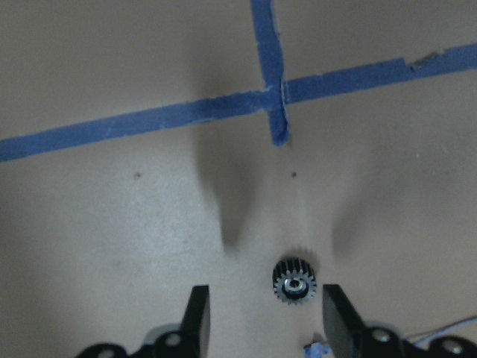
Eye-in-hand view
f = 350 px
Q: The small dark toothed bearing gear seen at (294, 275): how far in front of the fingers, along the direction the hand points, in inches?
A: 0.6 inches.
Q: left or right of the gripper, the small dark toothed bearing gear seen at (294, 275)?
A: Right.
